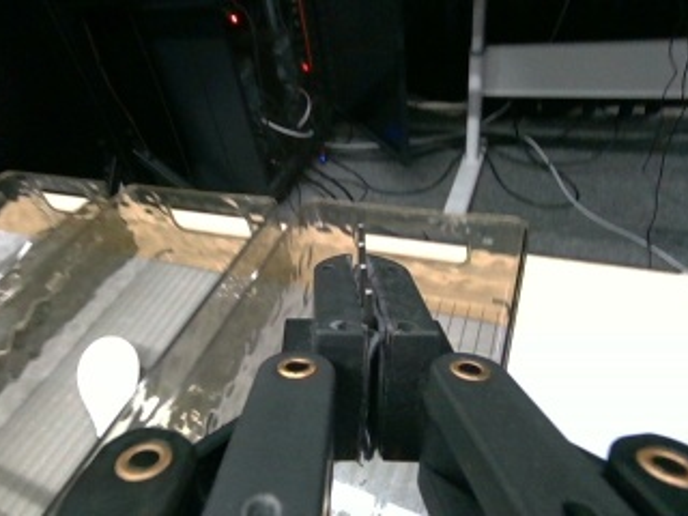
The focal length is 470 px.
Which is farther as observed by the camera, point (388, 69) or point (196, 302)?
point (388, 69)

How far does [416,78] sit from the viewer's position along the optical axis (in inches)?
76.31

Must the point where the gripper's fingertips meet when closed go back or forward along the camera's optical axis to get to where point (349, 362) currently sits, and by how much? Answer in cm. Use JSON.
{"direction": "back", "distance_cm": 3.7}

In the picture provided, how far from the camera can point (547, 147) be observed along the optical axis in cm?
165.4

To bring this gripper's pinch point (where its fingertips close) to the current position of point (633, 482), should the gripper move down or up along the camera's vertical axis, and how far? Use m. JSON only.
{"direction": "down", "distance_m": 0.018}

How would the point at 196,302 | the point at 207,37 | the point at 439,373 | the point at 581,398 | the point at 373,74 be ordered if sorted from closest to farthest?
the point at 439,373 < the point at 581,398 < the point at 196,302 < the point at 207,37 < the point at 373,74

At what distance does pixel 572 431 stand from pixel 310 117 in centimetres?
156.2

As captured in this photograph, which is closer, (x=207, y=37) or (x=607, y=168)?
(x=207, y=37)

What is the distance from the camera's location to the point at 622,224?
52.62 inches

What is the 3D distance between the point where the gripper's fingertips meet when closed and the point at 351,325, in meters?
0.04

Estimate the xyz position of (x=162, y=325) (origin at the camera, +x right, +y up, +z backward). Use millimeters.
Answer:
(-150, -56, -374)

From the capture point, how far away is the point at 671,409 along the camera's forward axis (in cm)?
28.1

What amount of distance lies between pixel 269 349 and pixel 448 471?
0.28 m

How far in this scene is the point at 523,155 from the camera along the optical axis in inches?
64.32

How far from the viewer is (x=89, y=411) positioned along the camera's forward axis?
1.052ft

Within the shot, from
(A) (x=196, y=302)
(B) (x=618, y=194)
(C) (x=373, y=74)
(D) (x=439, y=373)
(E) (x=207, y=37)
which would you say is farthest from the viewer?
(C) (x=373, y=74)

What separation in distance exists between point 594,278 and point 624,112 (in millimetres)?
1660

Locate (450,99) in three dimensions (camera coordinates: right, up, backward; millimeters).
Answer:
(434, 651, -1961)

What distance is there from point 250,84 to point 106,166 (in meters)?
0.52

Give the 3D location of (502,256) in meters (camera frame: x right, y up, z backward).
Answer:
(0.104, 0.001, -0.319)

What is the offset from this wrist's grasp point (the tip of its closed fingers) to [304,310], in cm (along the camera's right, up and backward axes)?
(-3.2, -3.5, -25.2)

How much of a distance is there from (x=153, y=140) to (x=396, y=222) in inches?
56.07

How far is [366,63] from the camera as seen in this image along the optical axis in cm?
153.9

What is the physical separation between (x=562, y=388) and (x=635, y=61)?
1.48 metres

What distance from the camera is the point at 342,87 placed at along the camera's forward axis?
1.75 metres

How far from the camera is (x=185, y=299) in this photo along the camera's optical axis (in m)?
0.39

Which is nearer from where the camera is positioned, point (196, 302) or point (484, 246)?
point (484, 246)
